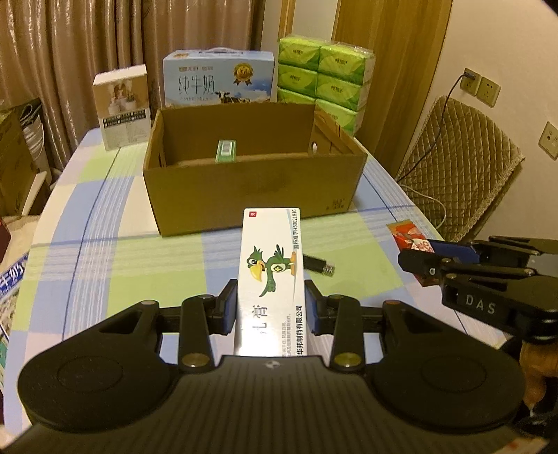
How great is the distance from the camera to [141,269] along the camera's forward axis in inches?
13.53

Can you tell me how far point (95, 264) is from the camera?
1.093 feet

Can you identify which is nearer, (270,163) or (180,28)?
(270,163)

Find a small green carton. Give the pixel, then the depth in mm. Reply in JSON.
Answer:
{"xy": [225, 150], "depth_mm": 415}

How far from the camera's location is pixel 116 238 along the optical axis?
37.4 cm

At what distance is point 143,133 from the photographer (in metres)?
0.565

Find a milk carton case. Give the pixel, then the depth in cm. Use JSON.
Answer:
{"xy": [217, 82], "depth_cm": 55.4}

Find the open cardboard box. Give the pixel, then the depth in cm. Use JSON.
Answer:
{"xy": [250, 188], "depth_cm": 36.8}

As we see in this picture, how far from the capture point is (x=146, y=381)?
0.048 meters

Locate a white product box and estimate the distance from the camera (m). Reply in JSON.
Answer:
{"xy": [122, 106], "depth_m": 0.488}

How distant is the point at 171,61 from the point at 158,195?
0.394 m

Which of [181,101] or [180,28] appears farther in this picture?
[180,28]

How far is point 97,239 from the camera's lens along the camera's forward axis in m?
0.366

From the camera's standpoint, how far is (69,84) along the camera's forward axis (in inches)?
39.07

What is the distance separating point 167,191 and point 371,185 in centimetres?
42.4

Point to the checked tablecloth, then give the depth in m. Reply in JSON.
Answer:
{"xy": [104, 251], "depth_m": 0.352}

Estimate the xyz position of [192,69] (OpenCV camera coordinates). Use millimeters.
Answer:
(-191, -364, 522)

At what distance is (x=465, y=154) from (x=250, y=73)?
747 millimetres

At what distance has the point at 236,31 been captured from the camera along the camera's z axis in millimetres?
1165

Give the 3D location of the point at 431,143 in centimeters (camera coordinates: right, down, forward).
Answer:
(60.6, -30.2, 82.8)

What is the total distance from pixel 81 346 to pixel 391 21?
3.221 ft

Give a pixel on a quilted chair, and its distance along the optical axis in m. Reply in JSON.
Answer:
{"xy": [460, 167], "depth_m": 0.727}

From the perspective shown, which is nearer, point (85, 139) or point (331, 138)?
point (331, 138)
